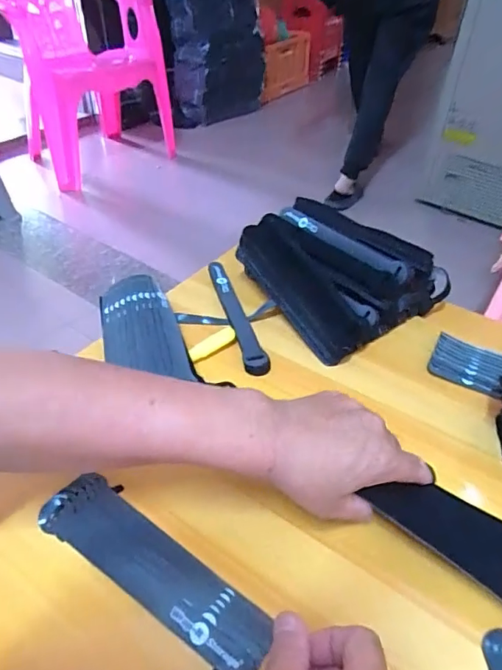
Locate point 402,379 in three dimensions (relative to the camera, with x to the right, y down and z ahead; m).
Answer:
(0.166, 0.049, 0.534)

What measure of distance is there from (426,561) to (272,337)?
0.943ft

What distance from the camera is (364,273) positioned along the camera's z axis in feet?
1.803

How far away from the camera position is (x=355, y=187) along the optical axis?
1942 millimetres

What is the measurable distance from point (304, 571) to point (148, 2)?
90.23 inches

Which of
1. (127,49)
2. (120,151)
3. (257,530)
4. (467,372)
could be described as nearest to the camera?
(257,530)

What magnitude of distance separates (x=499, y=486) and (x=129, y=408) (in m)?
0.334

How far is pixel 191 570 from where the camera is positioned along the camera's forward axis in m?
0.367

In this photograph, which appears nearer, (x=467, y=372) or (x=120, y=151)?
(x=467, y=372)

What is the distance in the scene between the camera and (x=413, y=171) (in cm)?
187.6

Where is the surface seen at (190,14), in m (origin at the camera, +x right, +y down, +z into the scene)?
(-0.287, -1.515, 2.312)

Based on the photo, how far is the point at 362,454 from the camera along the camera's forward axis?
13.18 inches

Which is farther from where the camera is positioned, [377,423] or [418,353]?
[418,353]

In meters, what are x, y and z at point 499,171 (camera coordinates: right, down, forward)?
(0.890, -0.586, 1.751)

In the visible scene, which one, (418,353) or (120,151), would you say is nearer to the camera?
(418,353)

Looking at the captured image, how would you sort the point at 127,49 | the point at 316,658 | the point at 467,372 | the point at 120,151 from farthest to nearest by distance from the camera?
the point at 120,151
the point at 127,49
the point at 467,372
the point at 316,658

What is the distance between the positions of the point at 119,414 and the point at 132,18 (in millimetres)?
2230

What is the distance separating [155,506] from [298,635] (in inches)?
6.49

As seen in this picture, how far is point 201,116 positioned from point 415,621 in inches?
101.87

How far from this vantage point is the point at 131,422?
296 millimetres

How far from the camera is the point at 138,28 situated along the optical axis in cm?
203.5

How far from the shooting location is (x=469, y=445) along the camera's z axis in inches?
18.38

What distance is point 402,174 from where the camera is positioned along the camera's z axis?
6.220 ft
